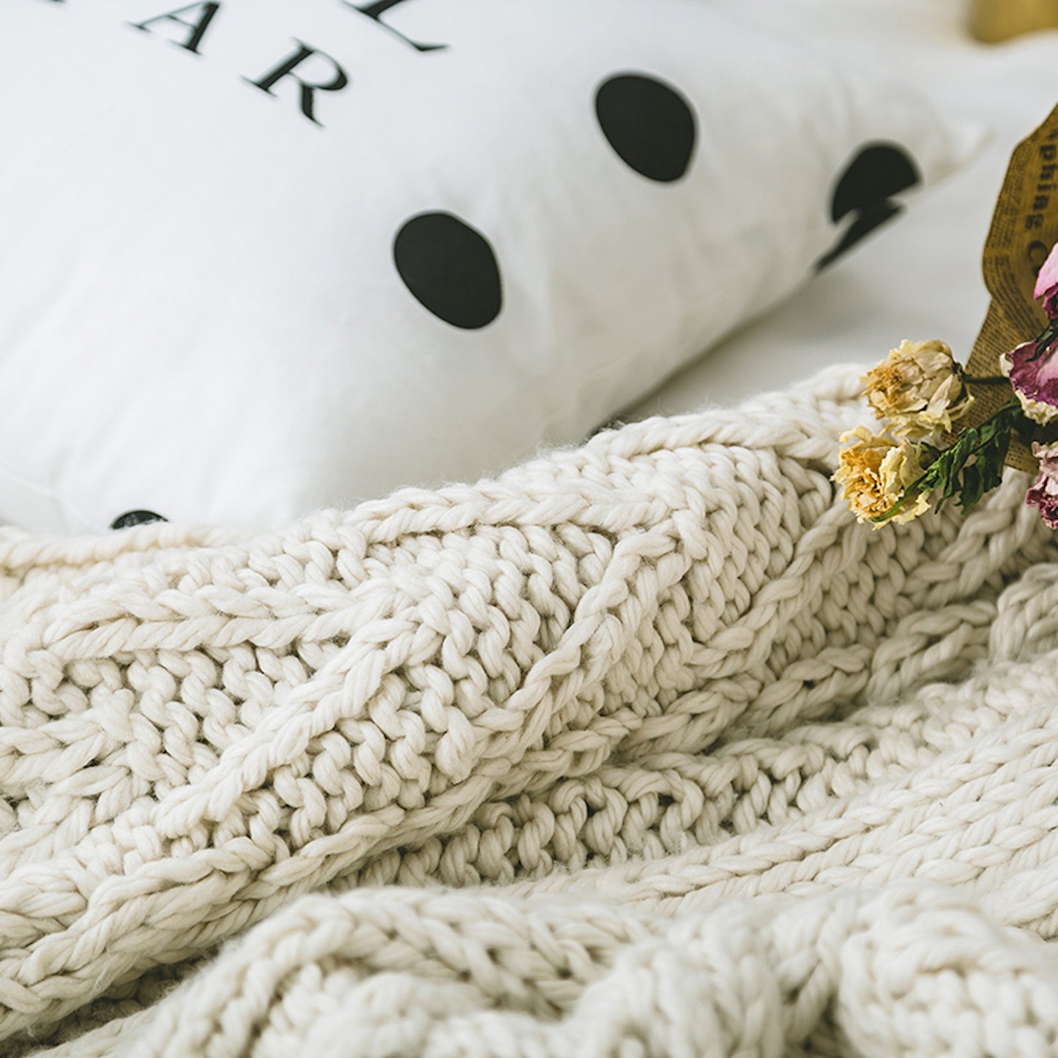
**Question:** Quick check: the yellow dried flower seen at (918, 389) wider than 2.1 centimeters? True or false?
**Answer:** True

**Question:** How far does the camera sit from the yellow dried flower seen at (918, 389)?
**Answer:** 578 millimeters

